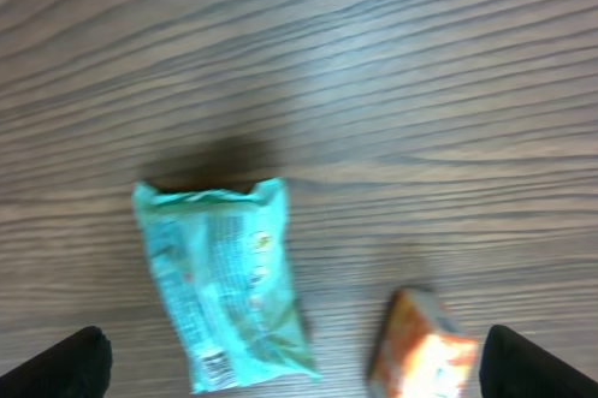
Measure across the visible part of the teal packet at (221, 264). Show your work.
Real size ≈ 10.8 cm
Edges: (208, 190), (242, 385)
Size in the image = √((242 - 208)² + (385 - 190)²) = 198 px
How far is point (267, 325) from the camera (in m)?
0.208
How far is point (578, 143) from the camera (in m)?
0.212
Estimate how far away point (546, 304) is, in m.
0.235
